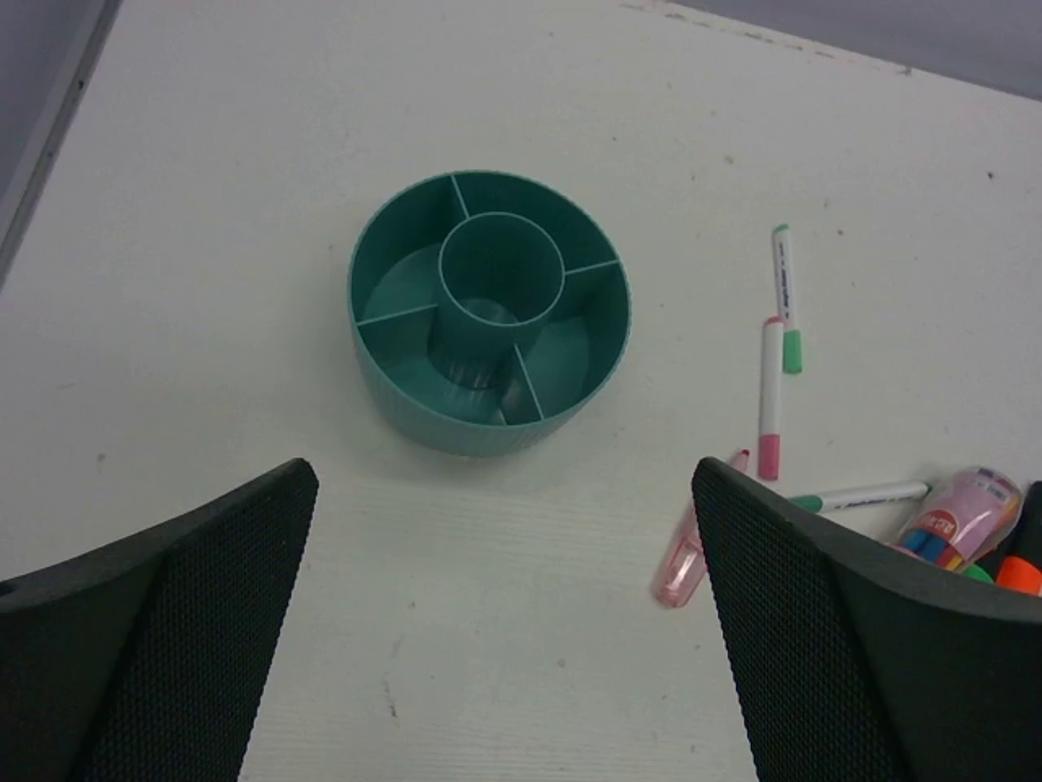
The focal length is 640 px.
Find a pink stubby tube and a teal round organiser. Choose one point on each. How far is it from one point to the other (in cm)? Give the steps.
Pink stubby tube: at (681, 571), depth ≈ 39.0 cm
Teal round organiser: at (490, 294), depth ≈ 37.6 cm
Gap in the image plane ≈ 20.4 cm
Depth gap = 39.0 − 37.6 = 1.4 cm
Distance = √(gap in the image plane² + depth gap²) = √(20.4² + 1.4²) = 20.4 cm
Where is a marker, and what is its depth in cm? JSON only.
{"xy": [779, 240], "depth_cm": 49.6}
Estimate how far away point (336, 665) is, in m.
0.343
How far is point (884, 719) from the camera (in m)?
0.071
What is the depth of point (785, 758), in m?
0.099
